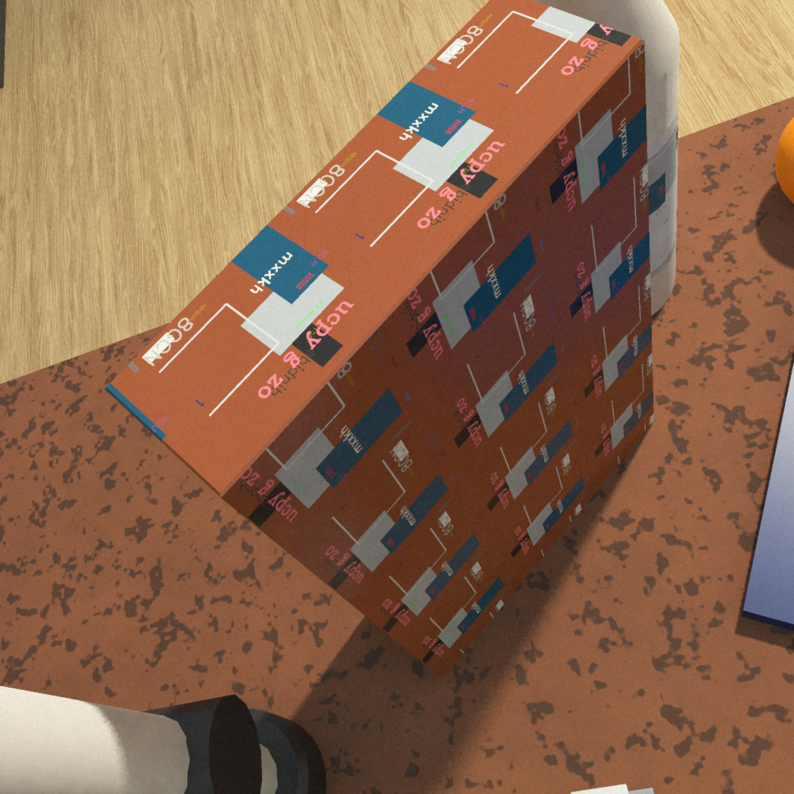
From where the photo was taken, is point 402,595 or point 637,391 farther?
point 637,391

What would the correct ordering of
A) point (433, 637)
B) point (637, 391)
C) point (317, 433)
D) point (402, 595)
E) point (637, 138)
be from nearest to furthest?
1. point (317, 433)
2. point (637, 138)
3. point (402, 595)
4. point (433, 637)
5. point (637, 391)

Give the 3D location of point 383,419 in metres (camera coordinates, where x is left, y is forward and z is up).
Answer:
(0.004, 0.276, -0.007)

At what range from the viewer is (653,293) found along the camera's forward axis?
20.41 inches

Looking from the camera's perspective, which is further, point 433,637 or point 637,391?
point 637,391

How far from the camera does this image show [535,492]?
420 mm

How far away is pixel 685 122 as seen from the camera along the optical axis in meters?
1.388

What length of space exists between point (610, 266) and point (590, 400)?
0.276 feet

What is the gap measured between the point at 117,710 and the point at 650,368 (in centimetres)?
29.9

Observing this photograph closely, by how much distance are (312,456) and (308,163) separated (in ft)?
4.583

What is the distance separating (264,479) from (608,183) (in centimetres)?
16.1

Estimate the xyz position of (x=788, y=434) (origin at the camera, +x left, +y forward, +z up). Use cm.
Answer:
(-21.3, 46.8, -2.0)

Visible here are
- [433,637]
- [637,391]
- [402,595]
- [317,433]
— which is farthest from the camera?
[637,391]

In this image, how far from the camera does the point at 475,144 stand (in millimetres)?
269

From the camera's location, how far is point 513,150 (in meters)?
0.263

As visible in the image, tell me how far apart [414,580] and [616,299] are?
147 millimetres

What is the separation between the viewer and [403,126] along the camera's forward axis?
28.1cm

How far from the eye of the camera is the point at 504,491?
0.388 m

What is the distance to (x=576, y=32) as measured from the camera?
27.9cm

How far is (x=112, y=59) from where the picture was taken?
188.8cm

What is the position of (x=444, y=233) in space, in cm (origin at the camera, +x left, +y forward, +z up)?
(-1.4, 25.6, 4.8)

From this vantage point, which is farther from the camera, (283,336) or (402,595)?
(402,595)

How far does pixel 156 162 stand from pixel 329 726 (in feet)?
4.726
